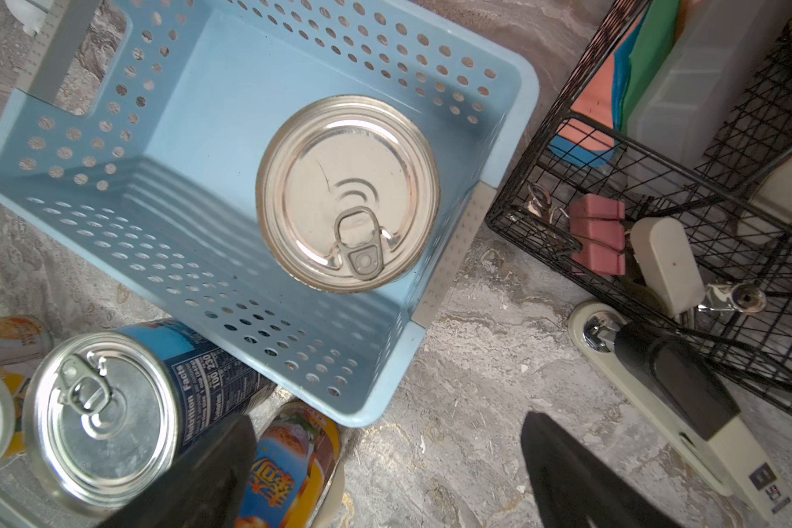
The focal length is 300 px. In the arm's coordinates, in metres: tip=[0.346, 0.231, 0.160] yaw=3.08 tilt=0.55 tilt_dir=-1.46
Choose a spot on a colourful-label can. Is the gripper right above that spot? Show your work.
Colourful-label can: pixel (297, 455)
Where the gripper would land: (406, 371)
Gap right in the image ≈ -0.072 m
Gap up in the image ≈ -0.061 m
Image right, in the arm's axes = (cos(yaw), sin(yaw)) = (cos(3.08), sin(3.08)) = (-0.998, 0.062)
Image up, in the arm's axes = (-sin(yaw), cos(yaw)) = (-0.062, -0.998)
Move = gap right × image right + gap up × image up = -0.072 × (-0.998, 0.062) + (-0.061) × (-0.062, -0.998) = (0.076, 0.056) m
New position = tip + move = (0.346, 0.231) + (0.076, 0.056) = (0.422, 0.287) m
Distance to move = √(0.076² + 0.056²) = 0.094 m
Lined up (within 0.02 m)? 0.094 ≥ 0.02, so no
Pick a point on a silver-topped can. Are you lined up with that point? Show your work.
Silver-topped can: pixel (347, 189)
Where the gripper would land: (406, 371)
Gap right in the image ≈ -0.027 m
Gap up in the image ≈ 0.084 m
Image right, in the arm's axes = (cos(yaw), sin(yaw)) = (cos(3.08), sin(3.08)) = (-0.998, 0.062)
Image up, in the arm's axes = (-sin(yaw), cos(yaw)) = (-0.062, -0.998)
Move = gap right × image right + gap up × image up = -0.027 × (-0.998, 0.062) + 0.084 × (-0.062, -0.998) = (0.022, -0.086) m
New position = tip + move = (0.346, 0.231) + (0.022, -0.086) = (0.368, 0.145) m
Distance to move = √(0.022² + (-0.086)²) = 0.089 m
Lined up (within 0.02 m)? 0.089 ≥ 0.02, so no
